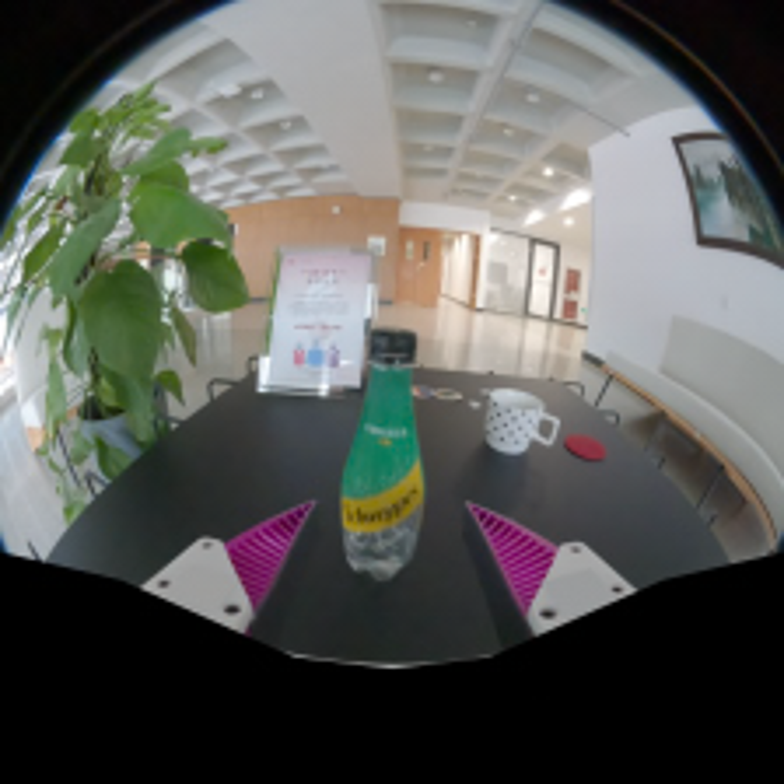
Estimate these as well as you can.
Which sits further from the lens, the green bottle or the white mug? The white mug.
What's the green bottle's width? ~5.3 centimetres.
